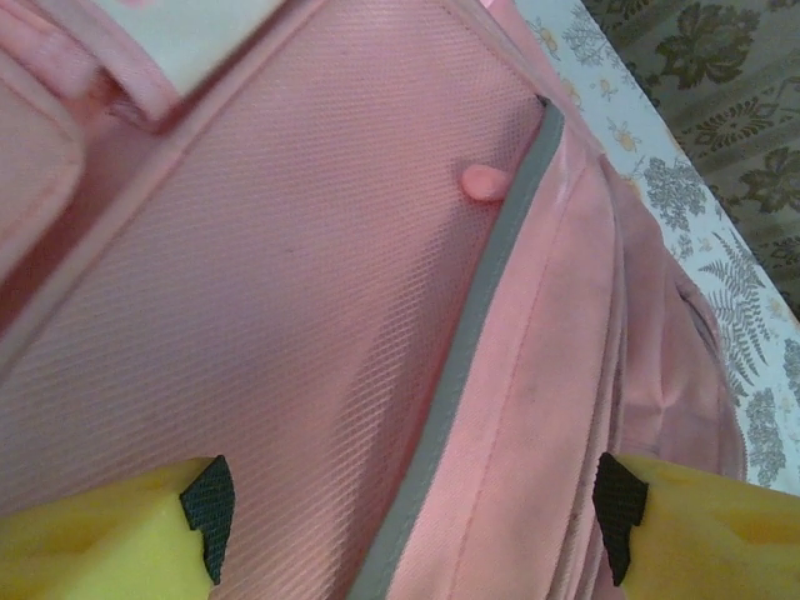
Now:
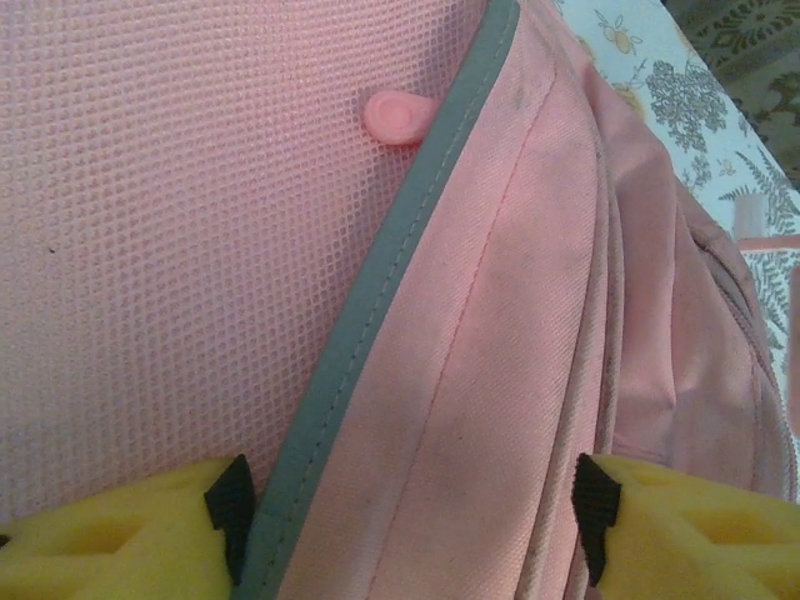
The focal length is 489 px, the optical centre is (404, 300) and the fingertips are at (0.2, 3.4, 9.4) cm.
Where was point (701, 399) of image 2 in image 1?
[682, 407]
